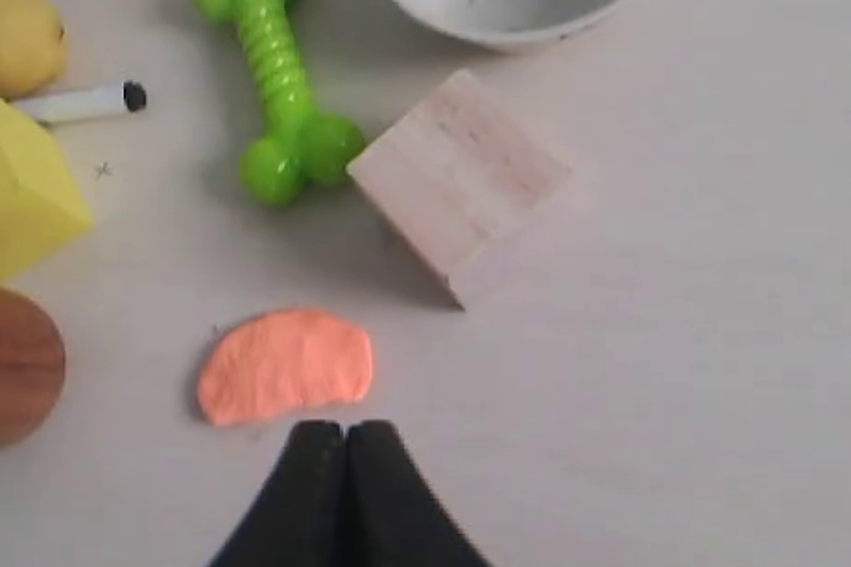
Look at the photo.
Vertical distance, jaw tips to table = 25 cm
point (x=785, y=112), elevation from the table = 0 cm
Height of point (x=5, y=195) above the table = 6 cm
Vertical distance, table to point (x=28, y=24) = 4 cm
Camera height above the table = 37 cm
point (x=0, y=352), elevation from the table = 6 cm
